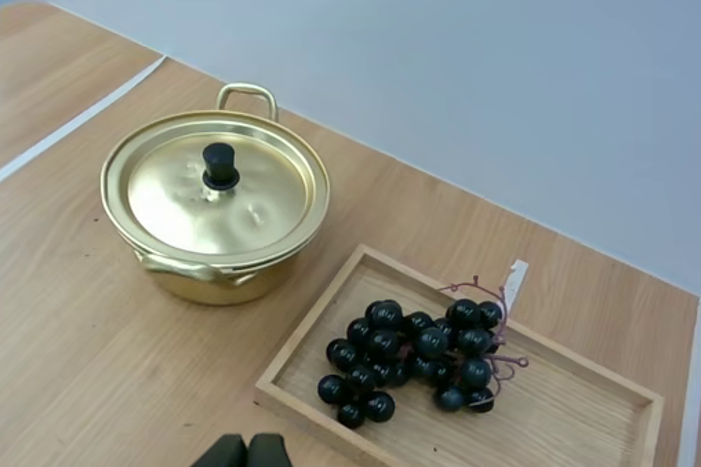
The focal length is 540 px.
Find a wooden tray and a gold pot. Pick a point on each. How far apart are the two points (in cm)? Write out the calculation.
Wooden tray: at (558, 447), depth: about 38.0 cm
Gold pot: at (217, 208), depth: about 38.3 cm
Gap across the image: about 29.6 cm
Depth gap = 38.3 - 38.0 = 0.3 cm
Straight-line distance = sqrt(gap across the image^2 + depth gap^2) = sqrt(29.6^2 + 0.3^2) = 29.6 cm
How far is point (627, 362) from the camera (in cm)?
43.8
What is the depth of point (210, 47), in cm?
57.3
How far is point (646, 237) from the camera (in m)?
0.48
